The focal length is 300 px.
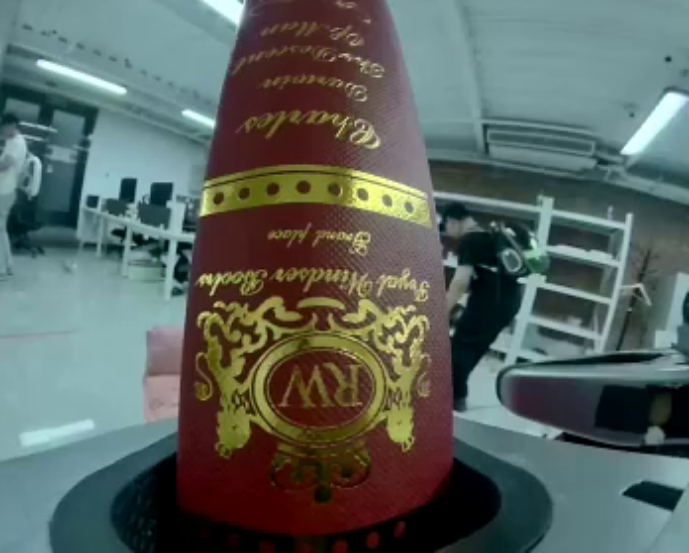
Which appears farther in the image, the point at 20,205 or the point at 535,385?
the point at 20,205

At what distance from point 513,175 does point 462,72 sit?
1.978 meters

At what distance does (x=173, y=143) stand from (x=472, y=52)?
5.002 m

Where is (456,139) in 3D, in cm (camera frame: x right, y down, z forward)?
(167.3, -196.4, 409.4)

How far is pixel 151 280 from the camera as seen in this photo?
3234 millimetres

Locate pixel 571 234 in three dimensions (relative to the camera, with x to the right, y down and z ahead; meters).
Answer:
(2.820, -0.484, 3.338)

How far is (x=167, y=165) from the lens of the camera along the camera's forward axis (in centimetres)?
465.8

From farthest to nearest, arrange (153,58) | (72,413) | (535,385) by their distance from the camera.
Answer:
(153,58) → (72,413) → (535,385)

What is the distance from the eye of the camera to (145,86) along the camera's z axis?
3.163m

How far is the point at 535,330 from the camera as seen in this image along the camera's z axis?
11.962 ft

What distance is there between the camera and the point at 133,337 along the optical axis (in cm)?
181.8

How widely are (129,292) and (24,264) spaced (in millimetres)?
1530

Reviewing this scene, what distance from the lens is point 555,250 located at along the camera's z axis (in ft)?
10.653

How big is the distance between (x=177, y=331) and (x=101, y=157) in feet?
16.878

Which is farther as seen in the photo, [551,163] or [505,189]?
[505,189]

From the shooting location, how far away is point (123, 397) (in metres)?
1.225

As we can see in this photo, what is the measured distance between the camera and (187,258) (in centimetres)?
309.1

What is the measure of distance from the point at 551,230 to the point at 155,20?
4984mm

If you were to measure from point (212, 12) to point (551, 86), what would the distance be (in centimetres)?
320.6

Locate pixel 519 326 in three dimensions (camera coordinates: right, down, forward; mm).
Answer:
(2037, 574, 3303)

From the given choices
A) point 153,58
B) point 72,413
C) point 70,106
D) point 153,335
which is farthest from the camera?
point 70,106

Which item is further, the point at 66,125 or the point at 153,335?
the point at 66,125

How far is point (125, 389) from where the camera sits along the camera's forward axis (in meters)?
1.288
